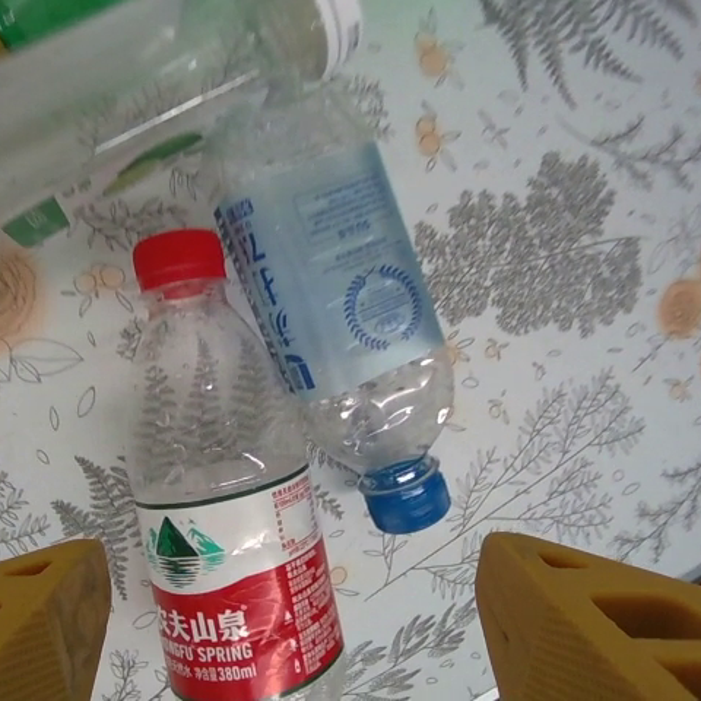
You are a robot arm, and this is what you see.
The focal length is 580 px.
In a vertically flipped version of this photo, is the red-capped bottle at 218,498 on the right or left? left
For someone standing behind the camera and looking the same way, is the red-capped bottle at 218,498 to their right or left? left
